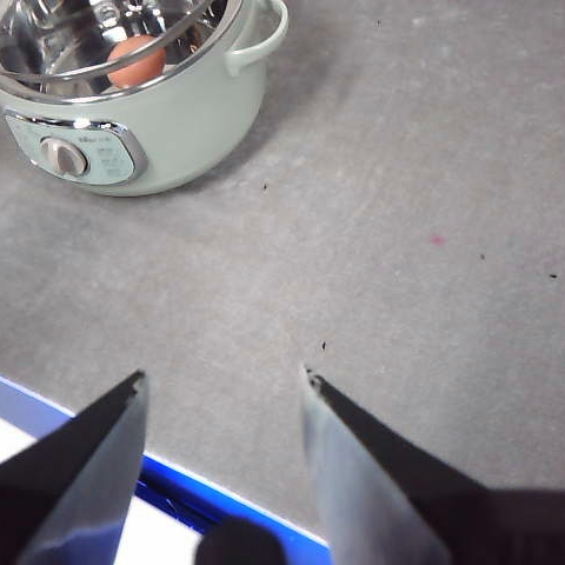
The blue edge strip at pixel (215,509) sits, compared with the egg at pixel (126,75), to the right in the photo.
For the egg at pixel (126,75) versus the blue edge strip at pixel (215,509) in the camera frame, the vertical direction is up.
